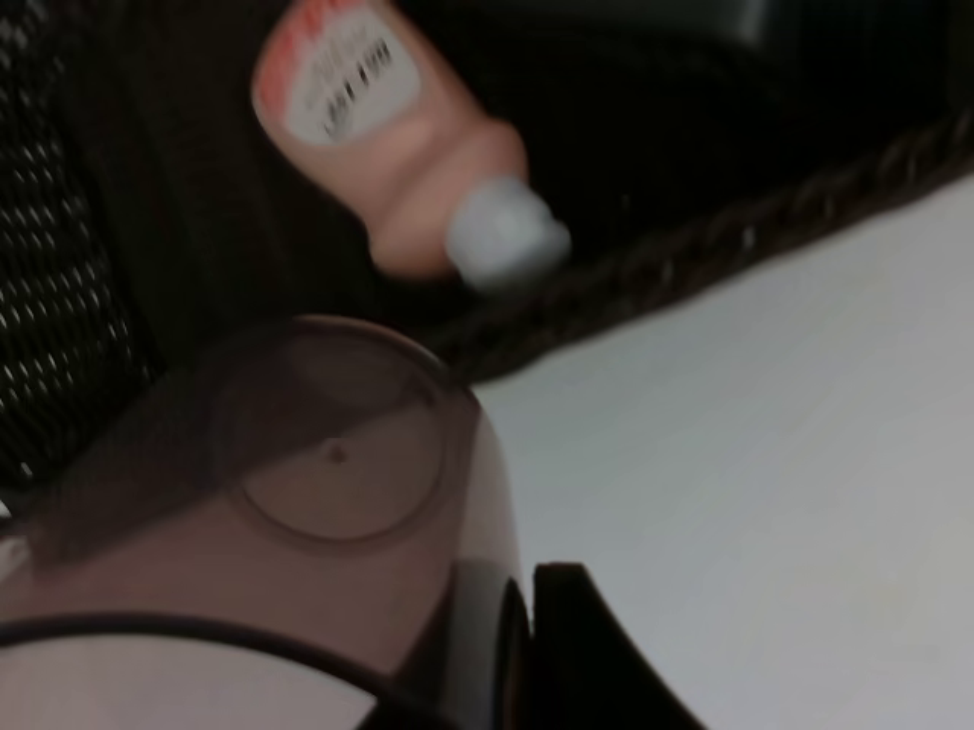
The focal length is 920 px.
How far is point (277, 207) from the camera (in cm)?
32.0
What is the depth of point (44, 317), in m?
0.285
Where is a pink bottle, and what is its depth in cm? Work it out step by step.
Pixel: (359, 102)
Edge pixels: (344, 202), (471, 95)
Size in the image = sqrt((471 - 344)^2 + (202 - 95)^2) = 166 px
True size ≈ 4.7 cm
Distance = focal length * true size / size in the image = 920 * 4.7 / 166 = 26.0 cm
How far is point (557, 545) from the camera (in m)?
0.317
